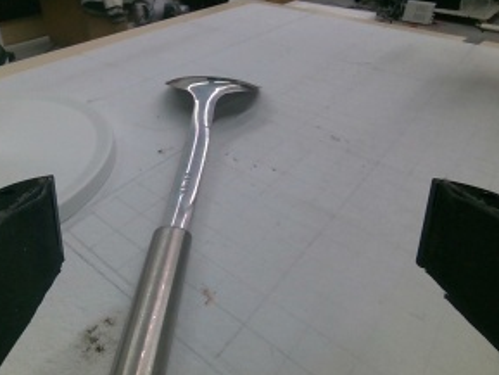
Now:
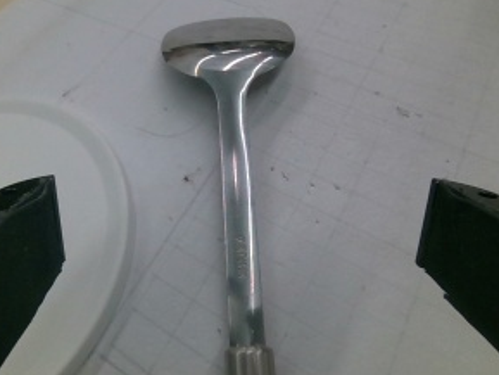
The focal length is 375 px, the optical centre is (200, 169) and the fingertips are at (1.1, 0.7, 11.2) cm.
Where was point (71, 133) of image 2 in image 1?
[85, 116]
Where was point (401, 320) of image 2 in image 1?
[304, 245]
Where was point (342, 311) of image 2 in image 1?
[257, 234]
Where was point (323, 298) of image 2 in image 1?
[244, 225]
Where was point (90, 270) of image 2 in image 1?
[68, 179]
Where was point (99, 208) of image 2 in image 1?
[88, 151]
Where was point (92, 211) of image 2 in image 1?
[82, 152]
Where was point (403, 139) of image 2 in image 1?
[332, 151]
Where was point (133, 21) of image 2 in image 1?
[151, 74]
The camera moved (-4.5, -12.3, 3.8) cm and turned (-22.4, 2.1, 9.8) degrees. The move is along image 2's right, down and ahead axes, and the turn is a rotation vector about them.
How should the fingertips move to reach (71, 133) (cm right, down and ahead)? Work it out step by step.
Same point in image 1: (85, 116)
Lens distortion: small
With the camera's turn undone = (85, 116) rotated by (22.4, -2.1, -9.8) degrees = (30, -26)
Disparity in y = -26 - 133 = -159 px
Pixels from centre = -26 - 169 = -195 px
Depth = (focal length * move down - pixels from centre * move ahead) / disparity = (375 * (-12.3) - (-195) * 3.8) / (-159) = (-4612.5 - (-741)) / (-159) = -3871.5 / (-159) = 24.3 cm
Right of the camera = (x - centre x) * depth / focal length = (71 - 200) * 24.3 / 375 = -8.4 cm
Down from the camera = (y - centre y) * depth / focal length = (133 - 169) * 24.3 / 375 = -2.3 cm
From the fingertips = (right, down, depth) - fingertips = (-8.4, -2.3, 24.3) - (1.1, 0.7, 11.2) = (-9.5, -3.0, 13.1) cm
Is that point where the fingertips would close? no
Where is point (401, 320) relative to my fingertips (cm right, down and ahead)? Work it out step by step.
Same point in image 1: (304, 245)
Lens distortion: small
With the camera's turn undone = (304, 245) rotated by (22.4, -2.1, -9.8) degrees = (289, 79)
Disparity in y = 79 - 320 = -241 px
Pixels from centre = 79 - 169 = -90 px
Depth = (focal length * move down - pixels from centre * move ahead) / disparity = (375 * (-12.3) - (-90) * 3.8) / (-241) = (-4612.5 - (-342)) / (-241) = -4270.5 / (-241) = 17.7 cm
Right of the camera = (x - centre x) * depth / focal length = (401 - 200) * 17.7 / 375 = 9.5 cm
Down from the camera = (y - centre y) * depth / focal length = (320 - 169) * 17.7 / 375 = 7.1 cm
From the fingertips = (right, down, depth) - fingertips = (9.5, 7.1, 17.7) - (1.1, 0.7, 11.2) = (8.4, 6.4, 6.5) cm
Is that point where the fingertips would close? no
